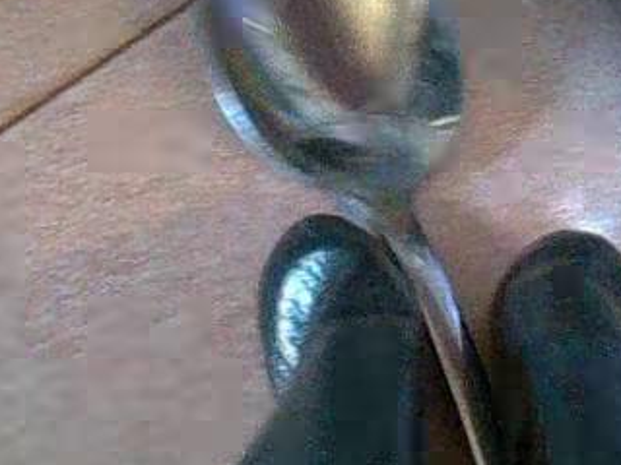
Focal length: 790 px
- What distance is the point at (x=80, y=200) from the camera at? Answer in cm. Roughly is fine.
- The point at (x=80, y=200) sits about 12 cm away.
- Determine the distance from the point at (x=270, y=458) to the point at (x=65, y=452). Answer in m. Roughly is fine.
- I get 0.05 m.
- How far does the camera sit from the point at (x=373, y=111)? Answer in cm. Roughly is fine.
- Maybe 12 cm.
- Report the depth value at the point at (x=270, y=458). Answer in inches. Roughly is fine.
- The point at (x=270, y=458) sits about 3 in away.
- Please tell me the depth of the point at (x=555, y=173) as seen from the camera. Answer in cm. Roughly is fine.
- 13 cm.
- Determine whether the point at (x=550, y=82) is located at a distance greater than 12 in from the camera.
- no
